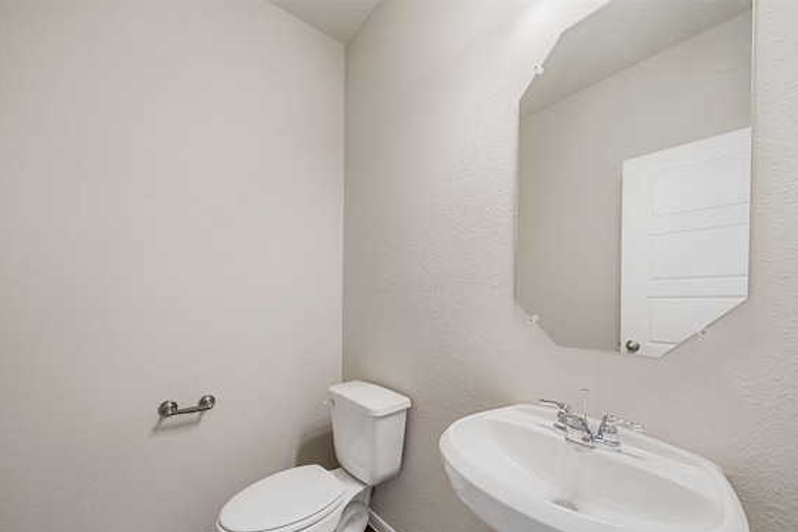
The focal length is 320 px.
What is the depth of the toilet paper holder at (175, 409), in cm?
131.3
